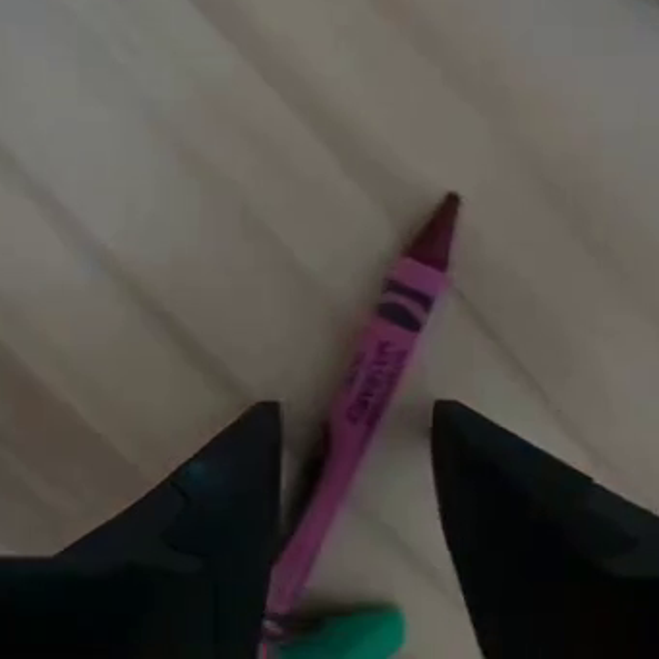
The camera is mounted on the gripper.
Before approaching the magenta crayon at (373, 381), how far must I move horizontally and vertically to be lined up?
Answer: Right: 0.1 centimeters, up: 0.9 centimeters
